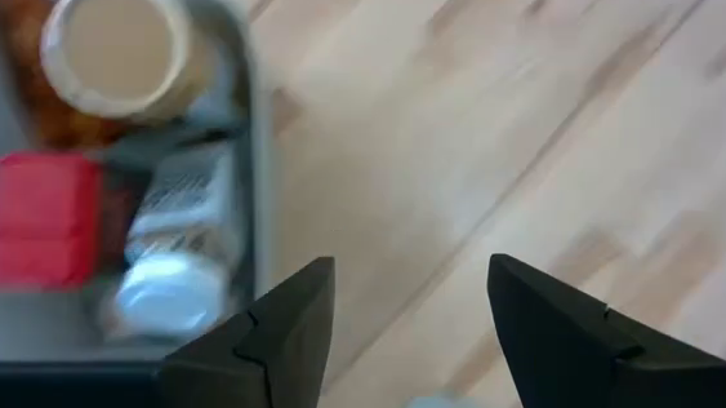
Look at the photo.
1. What's the z-distance of the round tan lid near (x=111, y=45) from the camera?
a: 171 mm
b: 352 mm
a
2. Let me know the depth of the white bottle near (x=168, y=289).
a: 355 mm
b: 98 mm
c: 187 mm
c
3. What's the camera-distance offset of point (x=685, y=314) beyond point (x=320, y=344)?
a: 195 mm
b: 125 mm
c: 80 mm
a
4. quick check: point (x=502, y=273) or the red box near (x=43, y=216) closer to cam?
a: the red box near (x=43, y=216)
b: point (x=502, y=273)
b
5. For point (x=415, y=137) and point (x=136, y=301), whose distance to the camera is larger?
a: point (x=415, y=137)
b: point (x=136, y=301)
a
6. Checking: how far is point (x=110, y=190) from my camera right now?
a: 125 mm
b: 223 mm
c: 70 mm
d: 397 mm
b
